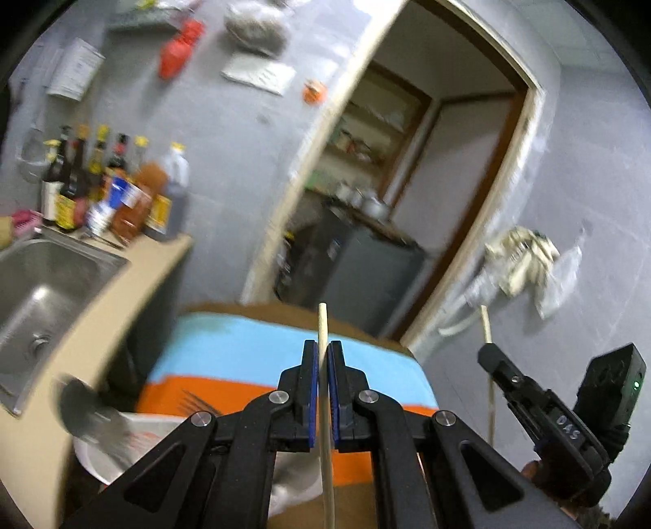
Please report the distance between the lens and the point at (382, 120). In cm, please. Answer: 164.1 centimeters.
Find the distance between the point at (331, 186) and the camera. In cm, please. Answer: 189.5 centimeters.
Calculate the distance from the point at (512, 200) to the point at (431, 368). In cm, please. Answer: 82.4 centimeters.
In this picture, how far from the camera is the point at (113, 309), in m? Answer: 0.314 meters.
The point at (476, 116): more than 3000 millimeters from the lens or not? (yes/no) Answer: No.
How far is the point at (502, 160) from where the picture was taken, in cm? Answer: 73.5 centimeters.
